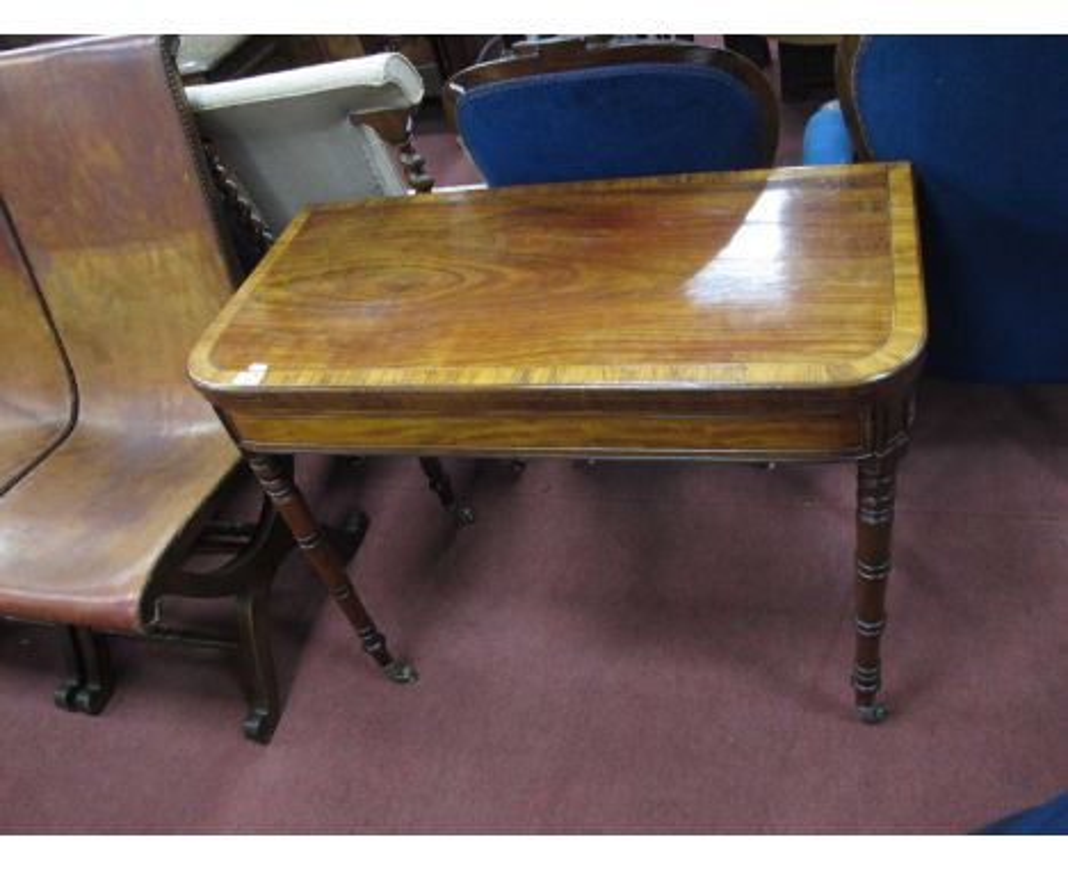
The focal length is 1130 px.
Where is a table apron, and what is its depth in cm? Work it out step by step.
Position in the image: (560, 434)
Edges: (231, 430), (866, 434)
Span in pixels = sqrt((866 - 231)^2 + (434 - 430)^2) = 635 px
Real span: about 79.3 cm
Distance from the camera = focal length * real span / span in pixels = 1130 * 79.3 / 635 = 141.1 cm
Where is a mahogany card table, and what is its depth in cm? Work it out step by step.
Position in the image: (587, 343)
Edges: (197, 350), (923, 329)
Span in pixels = sqrt((923 - 197)^2 + (350 - 329)^2) = 726 px
Real span: about 93.1 cm
Distance from the camera = focal length * real span / span in pixels = 1130 * 93.1 / 726 = 144.9 cm
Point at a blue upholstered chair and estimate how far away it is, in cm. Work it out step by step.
Position in the image: (612, 112)
Edges: (450, 112), (777, 110)
Span in pixels = sqrt((777 - 450)^2 + (112 - 110)^2) = 327 px
Real span: about 48.4 cm
Distance from the camera = focal length * real span / span in pixels = 1130 * 48.4 / 327 = 167.3 cm
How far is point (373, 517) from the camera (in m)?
2.36
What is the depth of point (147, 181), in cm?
184.1
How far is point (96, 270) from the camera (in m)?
1.96
